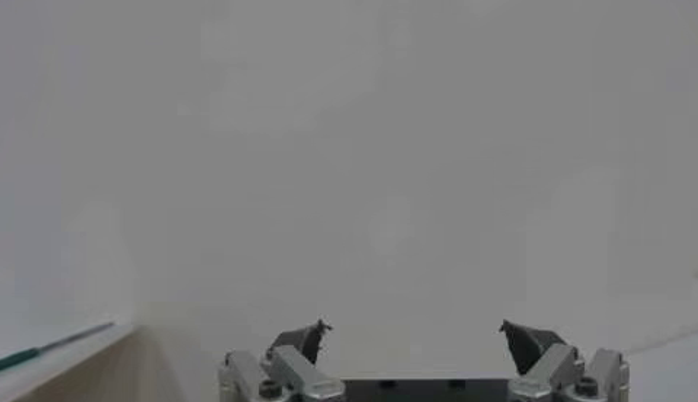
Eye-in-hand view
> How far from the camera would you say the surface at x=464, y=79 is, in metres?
The surface at x=464, y=79 sits about 0.585 m away.
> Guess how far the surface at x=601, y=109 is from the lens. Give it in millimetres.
571 mm from the camera.
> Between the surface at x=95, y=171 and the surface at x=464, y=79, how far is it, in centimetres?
Looks like 48.8 cm.
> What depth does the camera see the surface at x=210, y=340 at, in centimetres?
Around 66.8 cm.
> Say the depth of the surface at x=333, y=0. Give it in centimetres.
59.0 cm from the camera.
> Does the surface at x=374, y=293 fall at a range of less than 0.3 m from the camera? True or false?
false
